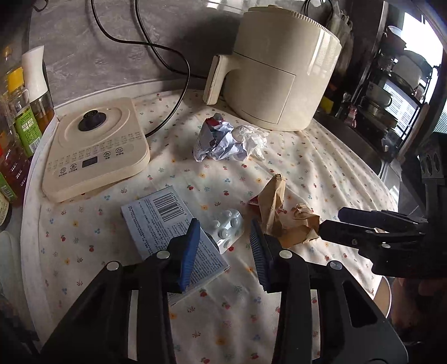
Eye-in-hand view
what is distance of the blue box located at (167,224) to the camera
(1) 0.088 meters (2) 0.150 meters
2
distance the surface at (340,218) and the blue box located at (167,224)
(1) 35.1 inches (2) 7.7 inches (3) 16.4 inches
2
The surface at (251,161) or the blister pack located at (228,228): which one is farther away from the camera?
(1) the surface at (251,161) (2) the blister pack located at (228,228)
1
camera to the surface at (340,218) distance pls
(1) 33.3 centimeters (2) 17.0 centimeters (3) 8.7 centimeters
2
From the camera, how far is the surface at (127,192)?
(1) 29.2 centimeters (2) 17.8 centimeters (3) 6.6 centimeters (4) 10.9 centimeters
2
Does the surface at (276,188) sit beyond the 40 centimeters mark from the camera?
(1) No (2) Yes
1
